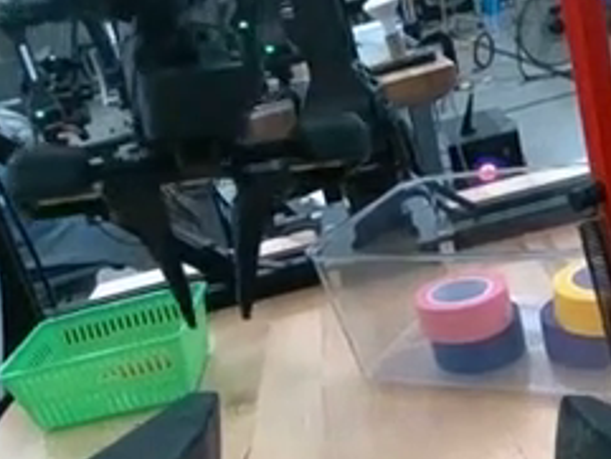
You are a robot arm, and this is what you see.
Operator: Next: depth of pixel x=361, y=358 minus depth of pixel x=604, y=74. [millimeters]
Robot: Around 279mm
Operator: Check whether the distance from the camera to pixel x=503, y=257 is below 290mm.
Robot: No
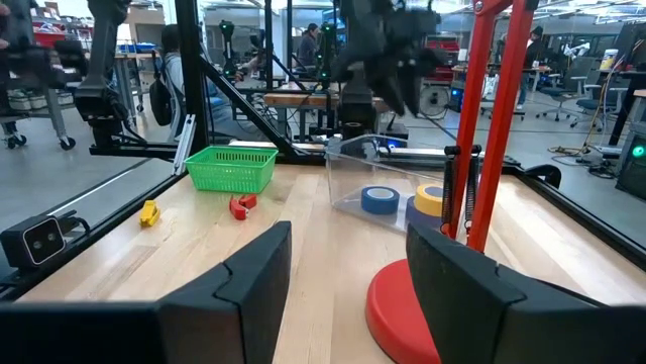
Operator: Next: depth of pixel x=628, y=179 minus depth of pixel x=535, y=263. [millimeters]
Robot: Around 2347mm
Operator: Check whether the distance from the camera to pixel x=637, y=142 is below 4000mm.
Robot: Yes
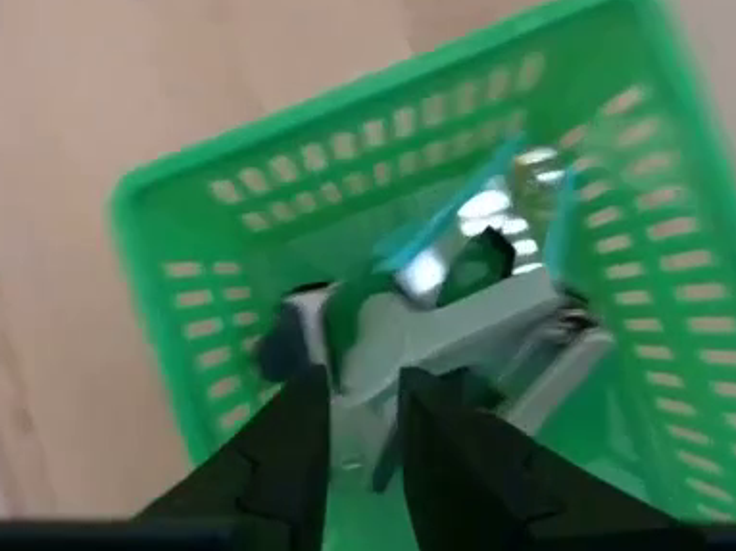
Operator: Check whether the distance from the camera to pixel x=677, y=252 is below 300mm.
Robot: Yes
